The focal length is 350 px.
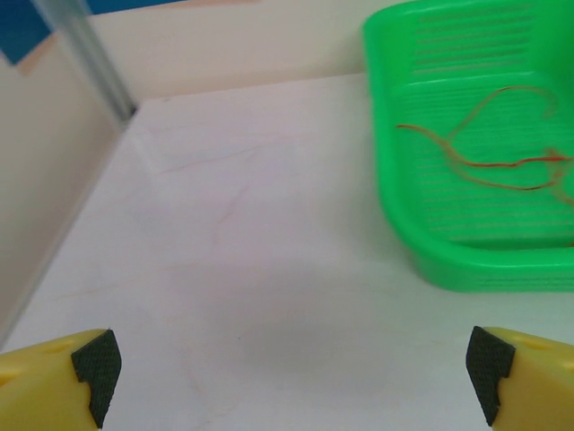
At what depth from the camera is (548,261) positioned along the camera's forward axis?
0.184 m

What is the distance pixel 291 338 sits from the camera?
11.04 inches

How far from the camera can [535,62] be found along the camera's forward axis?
1.395 ft

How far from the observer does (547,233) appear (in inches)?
11.63

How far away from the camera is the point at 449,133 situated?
394mm

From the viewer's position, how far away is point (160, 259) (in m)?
0.353

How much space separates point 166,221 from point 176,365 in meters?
0.161

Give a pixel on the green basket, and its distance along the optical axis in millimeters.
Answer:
[395, 180], 242 millimeters

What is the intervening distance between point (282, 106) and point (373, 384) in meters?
0.372

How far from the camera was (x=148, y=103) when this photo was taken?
56.3cm

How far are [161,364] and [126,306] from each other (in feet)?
0.237

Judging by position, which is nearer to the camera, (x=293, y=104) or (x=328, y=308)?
(x=328, y=308)

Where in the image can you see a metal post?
(90, 54)

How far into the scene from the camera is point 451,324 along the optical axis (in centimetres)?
26.6

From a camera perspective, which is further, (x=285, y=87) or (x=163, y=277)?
(x=285, y=87)

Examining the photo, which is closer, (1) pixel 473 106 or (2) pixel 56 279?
(2) pixel 56 279

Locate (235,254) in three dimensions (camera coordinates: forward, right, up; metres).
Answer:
(0.341, -0.050, -0.038)

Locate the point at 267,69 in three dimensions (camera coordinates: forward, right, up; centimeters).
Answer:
(53.2, -3.0, 22.0)

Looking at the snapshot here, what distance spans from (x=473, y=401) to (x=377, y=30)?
374mm
